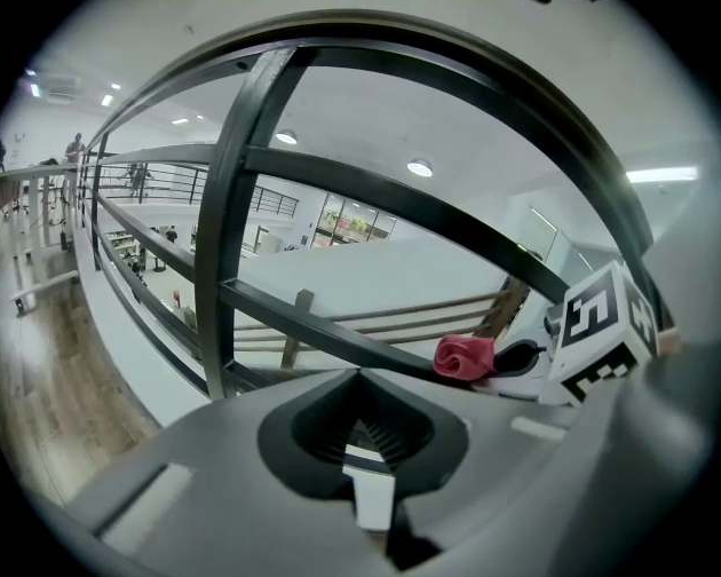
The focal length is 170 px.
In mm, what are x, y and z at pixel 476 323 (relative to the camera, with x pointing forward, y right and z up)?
(1461, 1109, -334)

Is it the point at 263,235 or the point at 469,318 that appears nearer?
the point at 469,318

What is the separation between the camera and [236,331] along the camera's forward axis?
6.251 ft

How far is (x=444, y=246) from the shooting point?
4.447ft

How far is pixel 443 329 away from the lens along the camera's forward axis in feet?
4.967

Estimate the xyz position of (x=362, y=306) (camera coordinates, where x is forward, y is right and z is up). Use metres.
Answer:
(1.589, 0.016, -0.165)

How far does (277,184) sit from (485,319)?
266.45 inches

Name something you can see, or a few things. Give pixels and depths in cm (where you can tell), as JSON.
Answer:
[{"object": "railing bar", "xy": [315, 327]}, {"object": "dark upright post", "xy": [229, 213], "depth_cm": 15.8}, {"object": "cloth", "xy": [464, 357], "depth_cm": 16.6}]

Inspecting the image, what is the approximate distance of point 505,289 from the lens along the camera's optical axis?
4.410 ft

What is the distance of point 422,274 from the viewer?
56.48 inches

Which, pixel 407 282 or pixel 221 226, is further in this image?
pixel 407 282

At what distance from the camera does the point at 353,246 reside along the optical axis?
4.833ft

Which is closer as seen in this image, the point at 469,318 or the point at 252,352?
the point at 469,318

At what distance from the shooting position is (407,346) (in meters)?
1.600

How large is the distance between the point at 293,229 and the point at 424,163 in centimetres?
600.3

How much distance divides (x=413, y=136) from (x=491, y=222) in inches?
97.23

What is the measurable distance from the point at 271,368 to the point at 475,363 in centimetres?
236.9

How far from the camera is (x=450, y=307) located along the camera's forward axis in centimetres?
145.2
